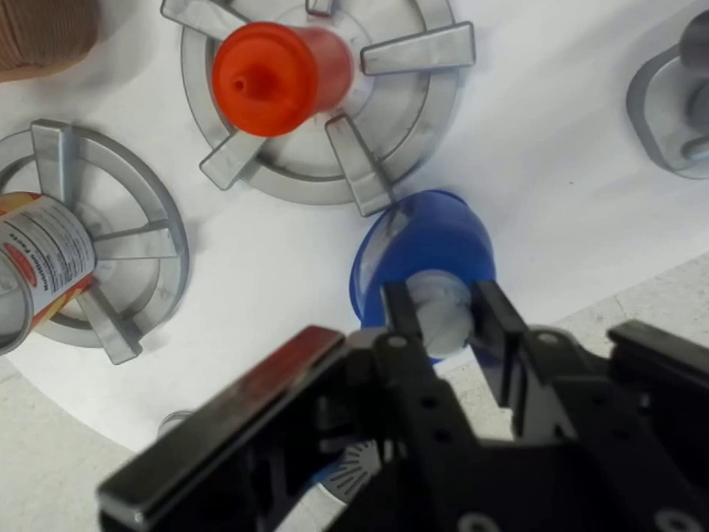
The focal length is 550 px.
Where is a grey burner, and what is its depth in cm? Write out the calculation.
Position in the image: (364, 144)
Edge pixels: (189, 104), (453, 104)
Apparent size = 453 − 189 = 264 px
True size ≈ 12.6 cm
Depth = focal length × true size ÷ apparent size = 550 × 12.6 ÷ 264 = 26.2 cm
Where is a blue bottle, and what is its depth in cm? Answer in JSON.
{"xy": [427, 246], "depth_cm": 20.3}
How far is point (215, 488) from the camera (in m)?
0.085
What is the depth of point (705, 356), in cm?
12.1
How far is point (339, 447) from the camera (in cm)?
12.4
